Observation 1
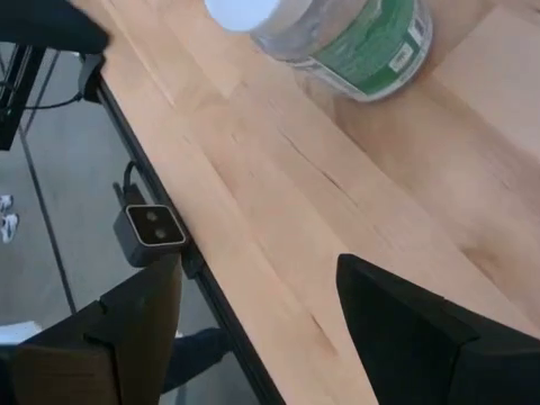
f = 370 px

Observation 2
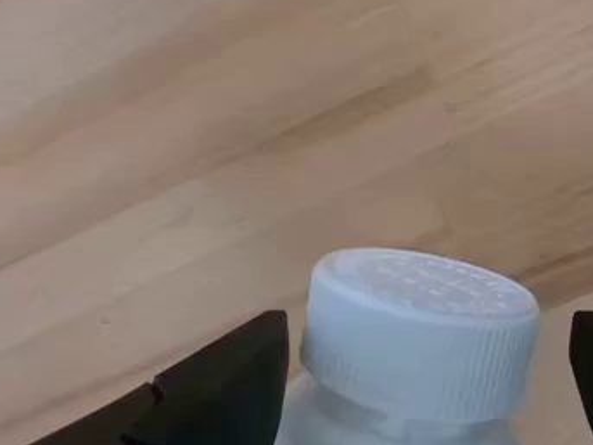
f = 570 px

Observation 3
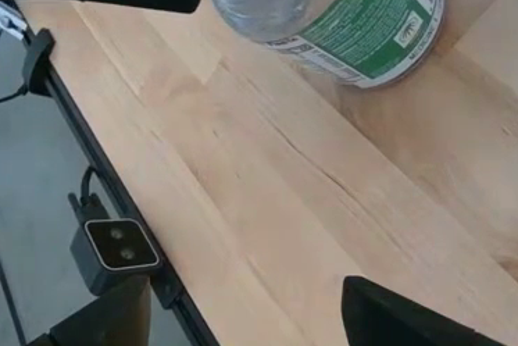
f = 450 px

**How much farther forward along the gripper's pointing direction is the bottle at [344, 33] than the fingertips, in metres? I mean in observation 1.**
Estimated 0.064 m.

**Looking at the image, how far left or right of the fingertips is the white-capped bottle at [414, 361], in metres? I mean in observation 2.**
Probably 0.005 m to the left.

